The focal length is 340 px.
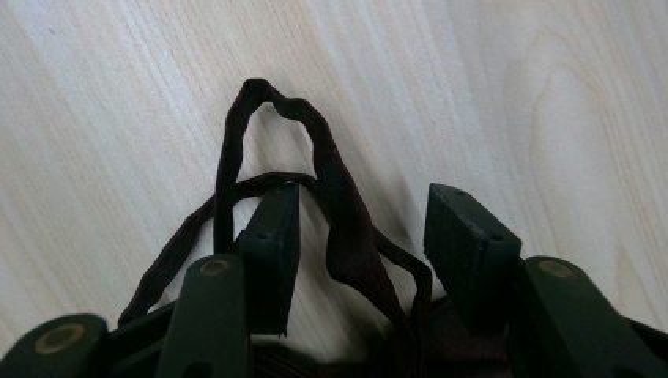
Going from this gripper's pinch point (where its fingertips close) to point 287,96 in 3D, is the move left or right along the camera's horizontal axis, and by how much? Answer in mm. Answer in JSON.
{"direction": "left", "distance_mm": 24}

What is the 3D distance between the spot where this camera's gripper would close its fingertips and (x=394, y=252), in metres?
0.018

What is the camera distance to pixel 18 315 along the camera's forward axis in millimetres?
116

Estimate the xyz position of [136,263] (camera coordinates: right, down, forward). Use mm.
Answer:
(-67, 25, 116)

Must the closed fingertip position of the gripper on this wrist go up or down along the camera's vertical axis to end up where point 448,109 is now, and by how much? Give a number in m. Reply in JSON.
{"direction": "up", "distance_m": 0.036}

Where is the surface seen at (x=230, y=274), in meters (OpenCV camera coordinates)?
(-0.020, 0.016, 0.066)

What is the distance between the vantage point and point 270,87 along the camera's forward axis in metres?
0.108

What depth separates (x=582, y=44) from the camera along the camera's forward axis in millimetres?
116

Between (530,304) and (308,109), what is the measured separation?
0.073 m

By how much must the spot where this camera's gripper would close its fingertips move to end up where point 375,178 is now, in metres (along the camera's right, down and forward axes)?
(0.006, -0.012, 0.005)

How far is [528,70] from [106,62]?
13.8 centimetres

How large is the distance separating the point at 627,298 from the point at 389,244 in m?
0.096

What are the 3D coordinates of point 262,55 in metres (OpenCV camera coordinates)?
(-0.023, -0.043, 0.110)

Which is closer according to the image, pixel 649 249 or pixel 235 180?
pixel 235 180

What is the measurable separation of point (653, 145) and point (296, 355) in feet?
0.488

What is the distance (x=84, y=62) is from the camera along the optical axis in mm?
106

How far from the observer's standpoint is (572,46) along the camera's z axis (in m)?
0.115

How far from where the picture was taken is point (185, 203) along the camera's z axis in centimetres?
11.5

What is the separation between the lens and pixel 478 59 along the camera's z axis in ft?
0.374

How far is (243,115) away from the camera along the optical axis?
10.8cm

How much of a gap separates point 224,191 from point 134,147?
1.54 inches

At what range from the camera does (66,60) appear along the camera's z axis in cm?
10.6

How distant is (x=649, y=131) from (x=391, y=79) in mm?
95

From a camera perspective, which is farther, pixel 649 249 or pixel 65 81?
pixel 649 249
